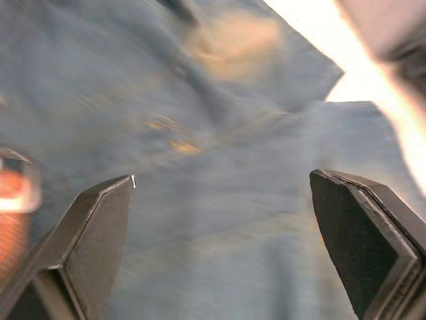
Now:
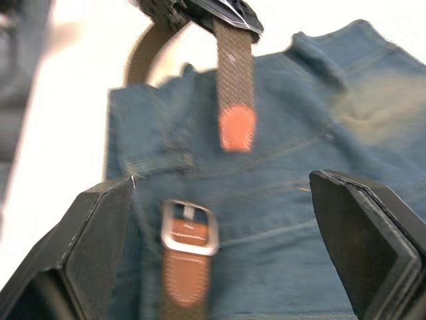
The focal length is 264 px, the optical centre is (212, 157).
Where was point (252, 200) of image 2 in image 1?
[96, 140]
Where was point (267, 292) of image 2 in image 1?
hidden
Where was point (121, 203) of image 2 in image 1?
on the gripper
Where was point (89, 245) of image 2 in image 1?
on the gripper
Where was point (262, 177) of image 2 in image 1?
[108, 114]
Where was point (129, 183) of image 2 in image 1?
on the gripper
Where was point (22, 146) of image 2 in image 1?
out of view
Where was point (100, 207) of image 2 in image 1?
on the gripper
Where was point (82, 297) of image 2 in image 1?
on the gripper
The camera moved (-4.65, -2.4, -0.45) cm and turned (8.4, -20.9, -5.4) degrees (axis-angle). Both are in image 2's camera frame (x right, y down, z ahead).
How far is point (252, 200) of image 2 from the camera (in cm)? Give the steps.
Same point in image 1: (96, 140)
Lens distortion: small
With the camera's turn undone = (96, 140) rotated by (-8.4, 20.9, 5.4) degrees = (199, 173)
Parallax in x = 199 - 252 = -53 px
Pixels from centre = 199 - 212 = -13 px
Depth = (focal length * move right - pixels from centre * move ahead) / parallax = (264 * (-4.65) - (-13) * (-0.45)) / (-53) = (-1227.6 - 5.85) / (-53) = -1233.45 / (-53) = 23.3 cm
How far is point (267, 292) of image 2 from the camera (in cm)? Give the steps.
Same point in image 1: hidden, so can't triangulate
Depth ≈ 18.4 cm
